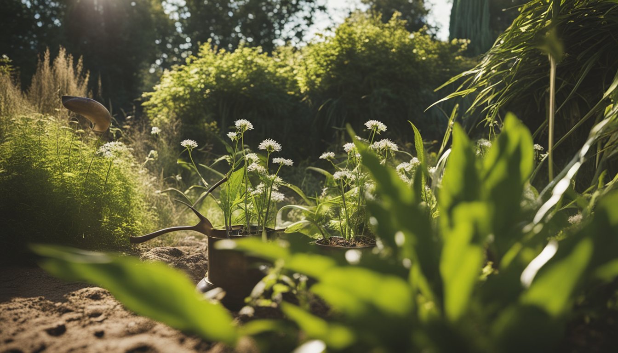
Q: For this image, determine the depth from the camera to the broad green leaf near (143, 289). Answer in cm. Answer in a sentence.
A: The z-distance from the camera to the broad green leaf near (143, 289) is 49.0cm.
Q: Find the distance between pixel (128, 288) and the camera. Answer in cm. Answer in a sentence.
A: The camera is separated from pixel (128, 288) by 49.1cm.
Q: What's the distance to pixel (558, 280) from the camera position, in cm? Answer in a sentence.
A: The depth of pixel (558, 280) is 49.4cm.
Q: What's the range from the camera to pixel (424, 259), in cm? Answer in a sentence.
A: Pixel (424, 259) has a depth from the camera of 57.6cm.
